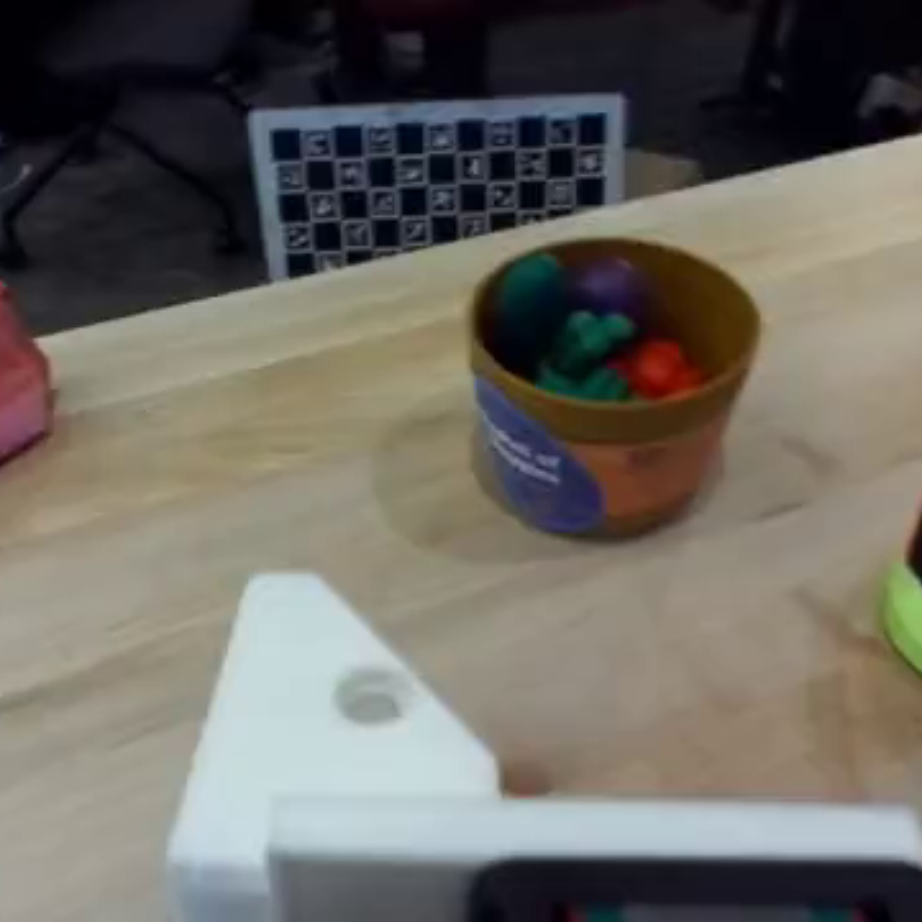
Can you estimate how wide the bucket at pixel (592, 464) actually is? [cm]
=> 12.0
